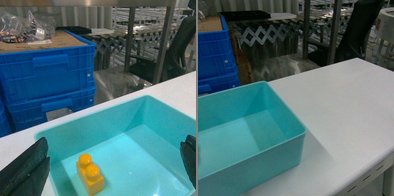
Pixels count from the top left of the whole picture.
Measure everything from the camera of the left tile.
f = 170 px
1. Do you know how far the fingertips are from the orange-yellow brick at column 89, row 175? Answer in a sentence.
The orange-yellow brick at column 89, row 175 sits 23 cm from the gripper's fingertips.
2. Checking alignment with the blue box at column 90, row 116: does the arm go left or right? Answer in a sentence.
The blue box at column 90, row 116 is positioned to the gripper's left.
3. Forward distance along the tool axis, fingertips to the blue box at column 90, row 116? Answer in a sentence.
The gripper's remaining advance to be level with the blue box at column 90, row 116 is 24 cm.
